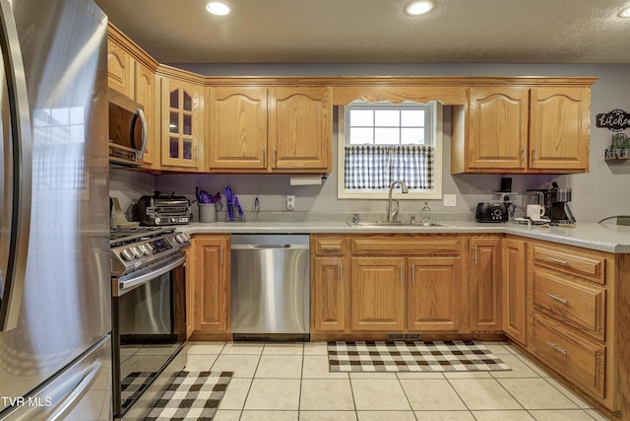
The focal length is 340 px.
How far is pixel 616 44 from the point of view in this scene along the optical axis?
2.85 meters

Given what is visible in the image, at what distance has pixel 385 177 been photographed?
329 centimetres

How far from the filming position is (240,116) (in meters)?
2.89

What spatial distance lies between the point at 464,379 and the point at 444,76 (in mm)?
2309

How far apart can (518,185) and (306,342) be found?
95.8 inches

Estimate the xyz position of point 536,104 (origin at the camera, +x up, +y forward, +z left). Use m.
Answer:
(0.89, 2.86, -1.86)

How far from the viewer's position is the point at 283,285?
8.51 feet

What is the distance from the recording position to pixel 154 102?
264 cm

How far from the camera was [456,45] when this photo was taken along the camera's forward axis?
9.38 feet

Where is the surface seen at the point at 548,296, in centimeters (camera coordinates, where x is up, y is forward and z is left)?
(-53, 210, -143)

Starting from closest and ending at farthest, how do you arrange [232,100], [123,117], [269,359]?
[123,117] < [269,359] < [232,100]

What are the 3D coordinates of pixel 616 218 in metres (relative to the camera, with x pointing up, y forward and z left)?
(-0.07, 3.17, -2.80)

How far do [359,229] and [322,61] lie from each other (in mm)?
1643

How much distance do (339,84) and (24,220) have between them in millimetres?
2525

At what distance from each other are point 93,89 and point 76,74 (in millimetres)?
106

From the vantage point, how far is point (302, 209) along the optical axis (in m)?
3.24

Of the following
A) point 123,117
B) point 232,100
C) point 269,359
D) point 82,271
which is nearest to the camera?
point 82,271

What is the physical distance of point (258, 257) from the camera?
2.59 m

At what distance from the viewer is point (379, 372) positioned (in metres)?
2.20

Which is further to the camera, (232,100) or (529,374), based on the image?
(232,100)

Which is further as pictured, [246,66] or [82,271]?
[246,66]

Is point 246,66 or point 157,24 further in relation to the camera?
point 246,66

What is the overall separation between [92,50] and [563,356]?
105 inches
